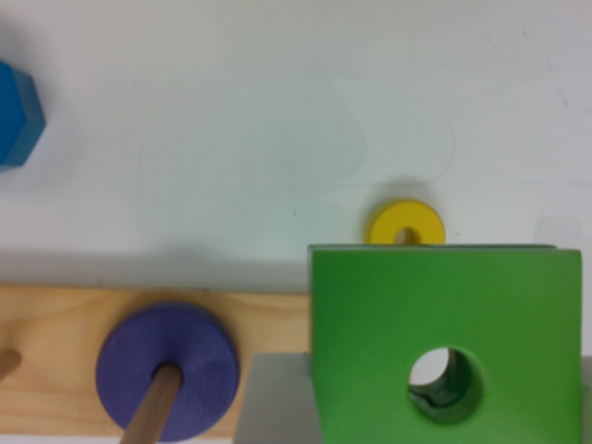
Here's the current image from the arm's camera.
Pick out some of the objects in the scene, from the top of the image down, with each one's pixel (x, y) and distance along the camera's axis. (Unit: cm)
blue hexagonal block: [21, 113]; 30.6 cm
yellow ring: [424, 224]; 32.8 cm
wooden peg board: [60, 333]; 31.8 cm
purple disc: [189, 337]; 30.3 cm

